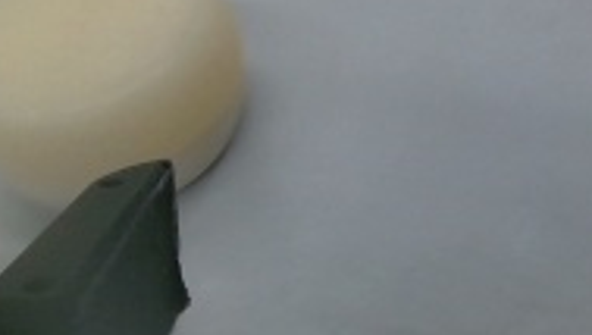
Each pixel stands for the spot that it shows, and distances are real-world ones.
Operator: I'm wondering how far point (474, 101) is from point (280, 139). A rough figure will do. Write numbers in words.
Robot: Five centimetres
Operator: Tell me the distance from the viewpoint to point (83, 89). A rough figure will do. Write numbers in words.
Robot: Fourteen centimetres
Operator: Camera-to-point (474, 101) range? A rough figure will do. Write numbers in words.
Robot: Seventeen centimetres
